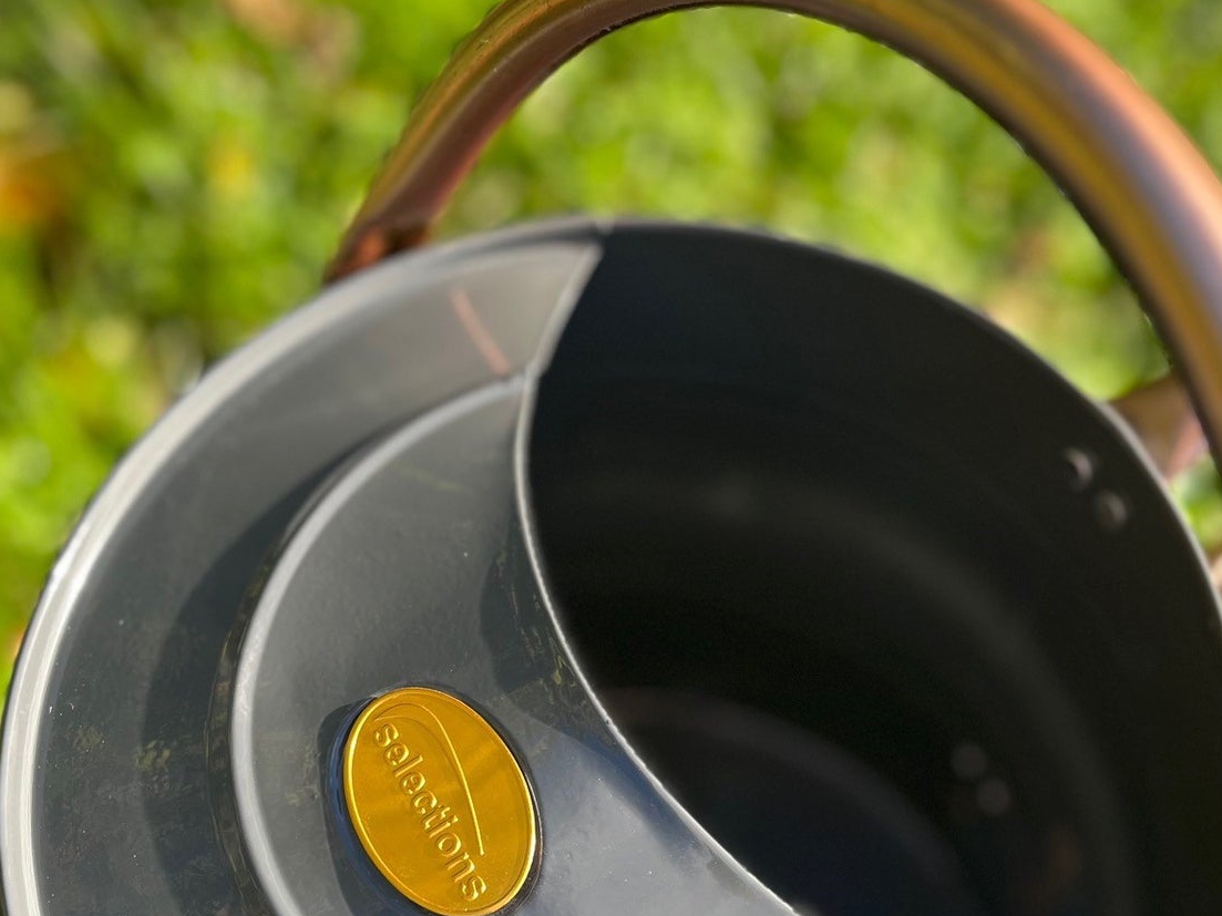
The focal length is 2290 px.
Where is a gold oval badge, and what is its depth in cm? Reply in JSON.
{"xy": [439, 802], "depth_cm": 35.9}
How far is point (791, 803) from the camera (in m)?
0.512
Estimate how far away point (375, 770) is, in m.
0.362
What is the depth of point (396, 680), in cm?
37.0
